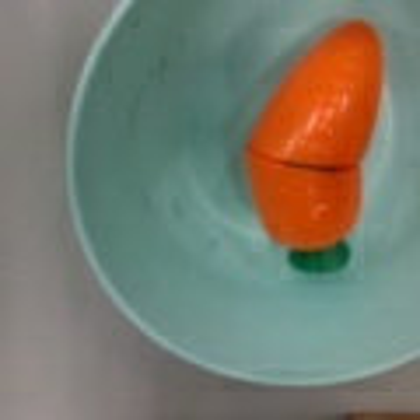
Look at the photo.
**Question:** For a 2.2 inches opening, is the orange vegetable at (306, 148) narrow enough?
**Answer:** yes

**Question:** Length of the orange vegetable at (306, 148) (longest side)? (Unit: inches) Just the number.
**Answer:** 2.5

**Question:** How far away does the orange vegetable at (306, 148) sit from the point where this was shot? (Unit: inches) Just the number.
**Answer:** 5.8

